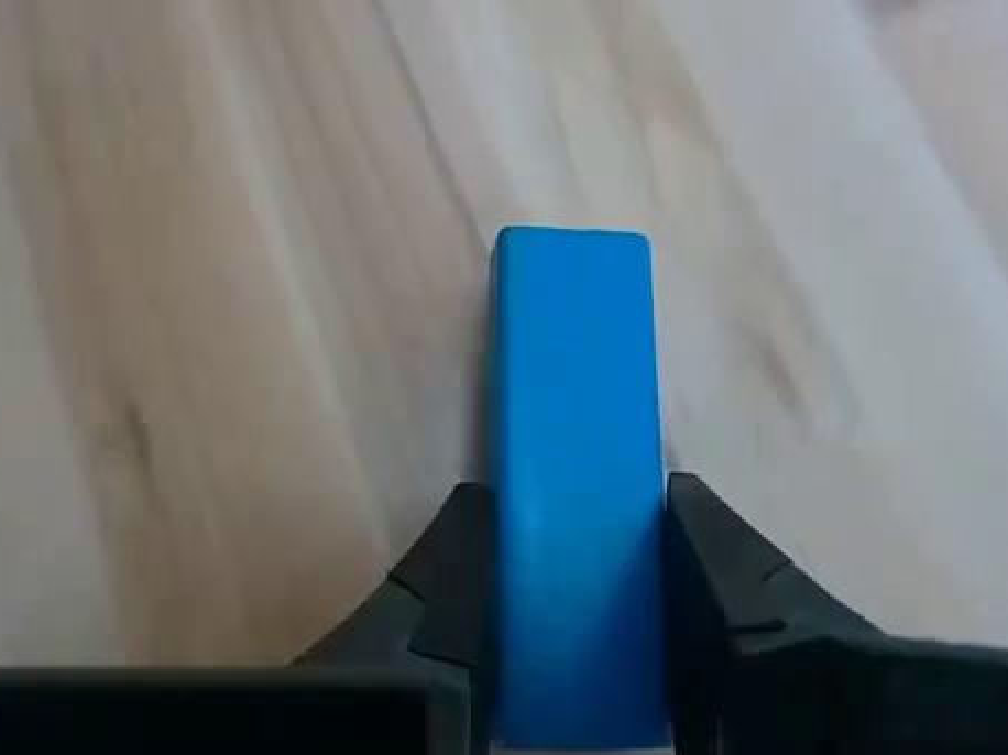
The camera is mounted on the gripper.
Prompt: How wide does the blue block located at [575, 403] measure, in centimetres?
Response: 2.4

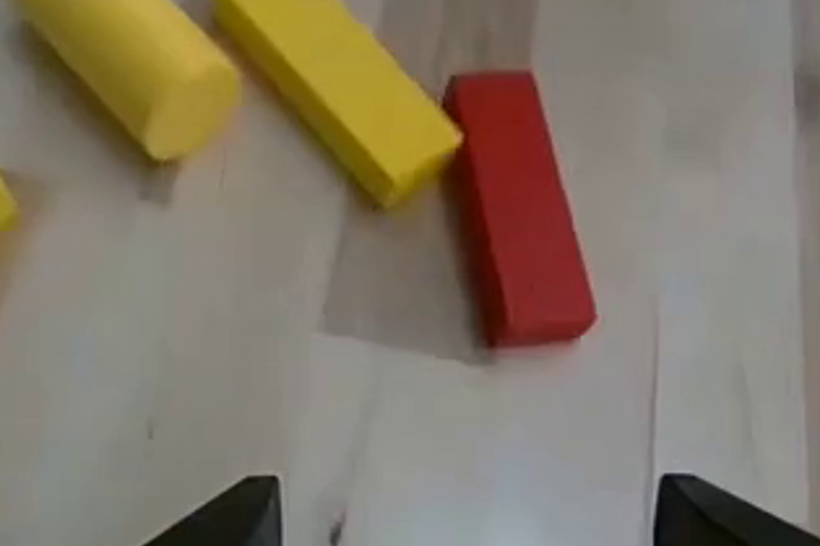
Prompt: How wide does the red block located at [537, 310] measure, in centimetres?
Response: 2.7

